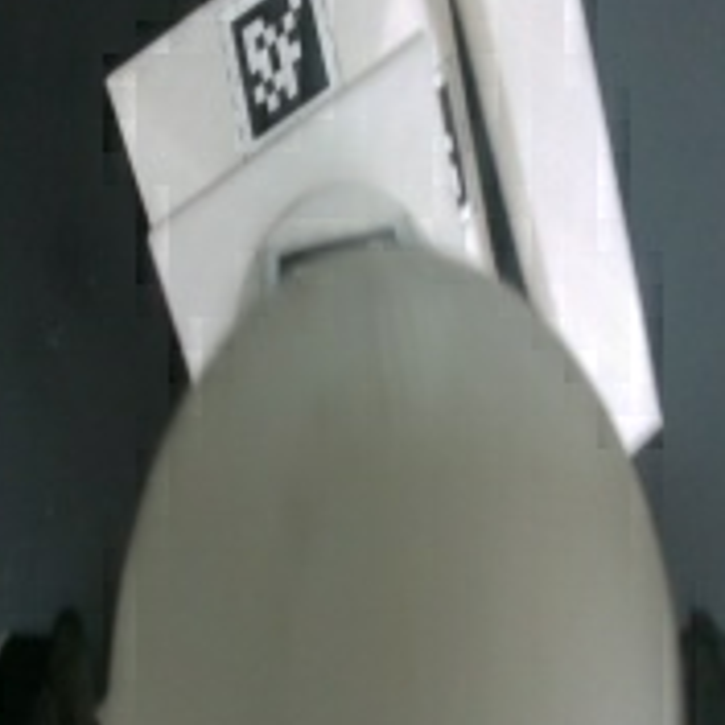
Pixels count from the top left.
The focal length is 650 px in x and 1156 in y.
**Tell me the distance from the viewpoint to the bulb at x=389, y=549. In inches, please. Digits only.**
2.7

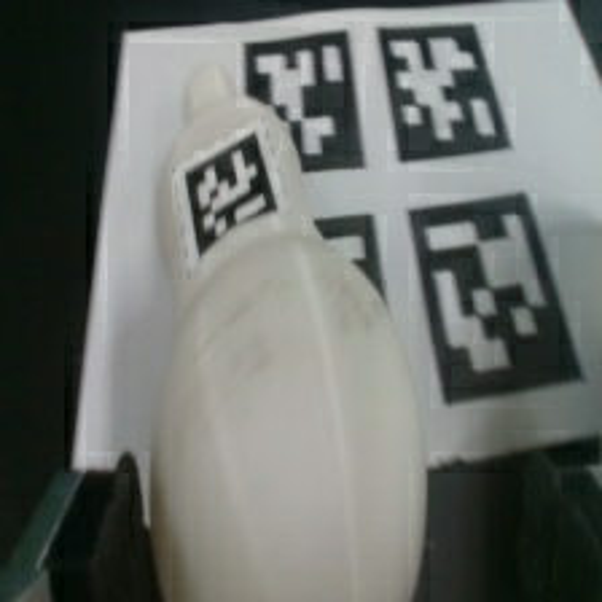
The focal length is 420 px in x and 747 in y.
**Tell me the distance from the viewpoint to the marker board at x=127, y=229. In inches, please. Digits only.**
6.2

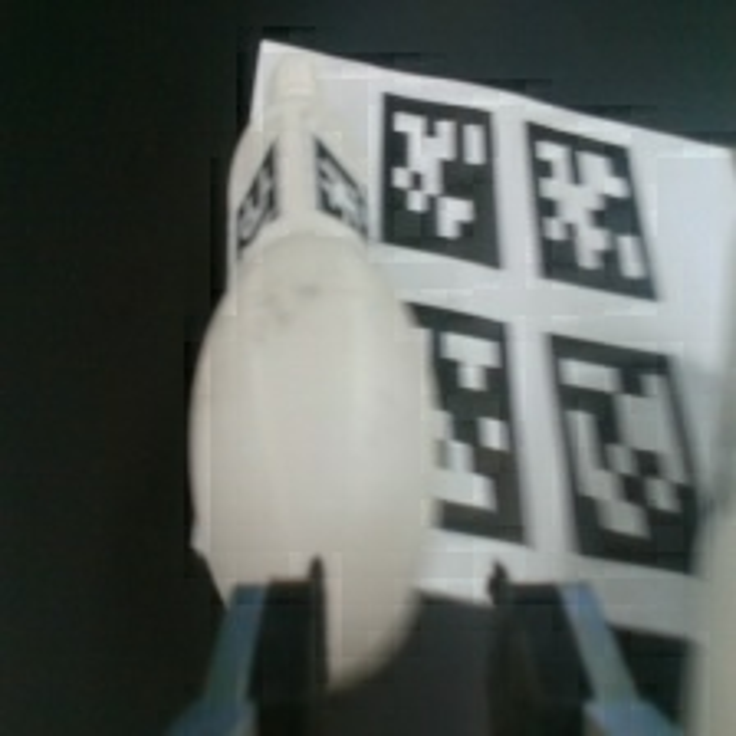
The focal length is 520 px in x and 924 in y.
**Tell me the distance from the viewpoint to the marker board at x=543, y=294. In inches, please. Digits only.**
7.2

